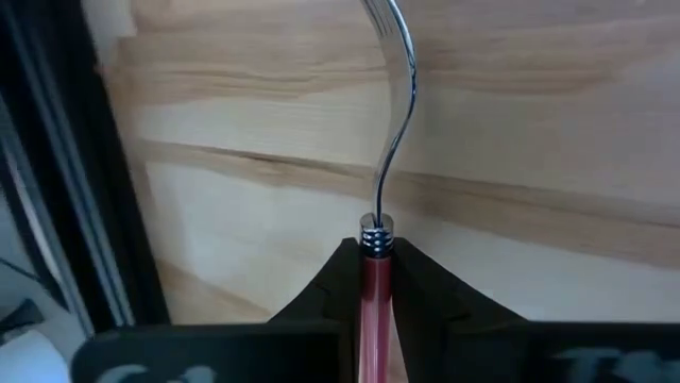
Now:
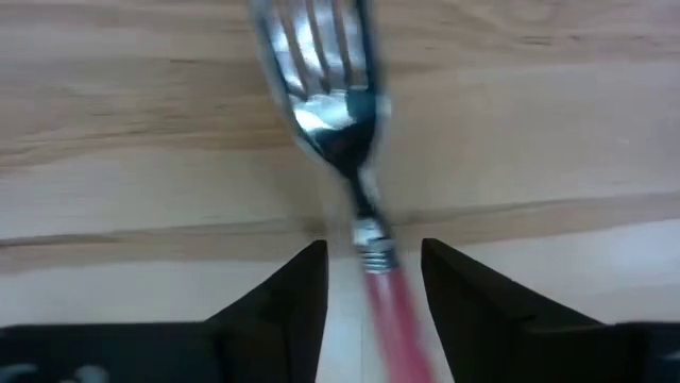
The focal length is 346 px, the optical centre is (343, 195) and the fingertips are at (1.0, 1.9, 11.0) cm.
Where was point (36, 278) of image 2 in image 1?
[287, 196]
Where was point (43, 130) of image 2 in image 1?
[326, 61]
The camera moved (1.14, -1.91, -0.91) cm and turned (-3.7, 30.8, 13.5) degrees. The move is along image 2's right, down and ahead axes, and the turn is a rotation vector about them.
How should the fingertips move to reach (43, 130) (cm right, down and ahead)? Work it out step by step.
In image 1: (326, 61)
Lens distortion: small
With the camera's turn undone = (326, 61) rotated by (3.7, -30.8, -13.5) degrees = (64, 35)
Shift in y = 35 − 130 = -95 px
Pixels from centre = 35 − 195 = -160 px
Depth = (focal length × move down − pixels from centre × move ahead) / shift = (346 × (-1.91) − (-160) × (-0.91)) / (-95) = (-660.86 − 145.6) / (-95) = -806.46 / (-95) = 8.5 cm
Right of the camera = (x − centre x) × depth / focal length = (43 − 343) × 8.5 / 346 = -7.4 cm
Down from the camera = (y − centre y) × depth / focal length = (130 − 195) × 8.5 / 346 = -1.6 cm
From the fingertips = (right, down, depth) − fingertips = (-7.4, -1.6, 8.5) − (1.0, 1.9, 11.0) = (-8.4, -3.5, -2.5) cm
Between the fingers? no
